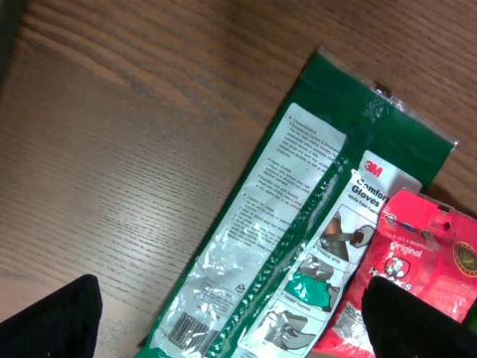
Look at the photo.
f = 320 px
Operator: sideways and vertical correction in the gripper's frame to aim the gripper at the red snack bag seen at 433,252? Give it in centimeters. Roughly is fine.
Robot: 16 cm to the right, 9 cm down.
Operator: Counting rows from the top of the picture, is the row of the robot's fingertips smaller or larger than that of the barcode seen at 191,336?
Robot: Smaller.
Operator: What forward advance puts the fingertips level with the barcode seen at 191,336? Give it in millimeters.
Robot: 120 mm.
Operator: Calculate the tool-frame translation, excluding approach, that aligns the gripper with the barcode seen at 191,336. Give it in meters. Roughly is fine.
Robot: 0.03 m to the left, 0.17 m down.
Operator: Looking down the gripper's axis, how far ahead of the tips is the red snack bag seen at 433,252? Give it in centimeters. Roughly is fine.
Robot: 13 cm.
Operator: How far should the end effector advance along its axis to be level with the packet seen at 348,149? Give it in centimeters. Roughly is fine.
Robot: 16 cm.
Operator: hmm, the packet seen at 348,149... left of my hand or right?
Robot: Right.
